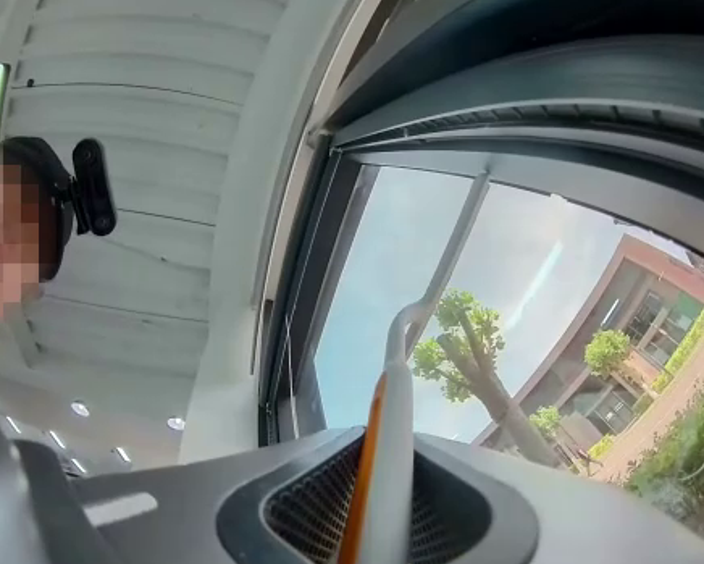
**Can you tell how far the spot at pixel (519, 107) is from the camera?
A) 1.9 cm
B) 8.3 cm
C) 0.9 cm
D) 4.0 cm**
B)

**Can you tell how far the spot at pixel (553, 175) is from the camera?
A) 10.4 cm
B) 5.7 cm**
A)

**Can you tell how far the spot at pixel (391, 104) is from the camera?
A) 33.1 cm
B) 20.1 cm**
B)

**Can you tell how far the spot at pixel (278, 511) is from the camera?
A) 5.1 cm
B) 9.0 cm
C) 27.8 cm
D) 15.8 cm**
A)

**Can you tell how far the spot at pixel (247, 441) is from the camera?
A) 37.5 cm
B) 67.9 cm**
B)

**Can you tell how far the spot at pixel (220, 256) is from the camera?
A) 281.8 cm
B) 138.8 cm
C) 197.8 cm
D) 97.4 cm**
B)

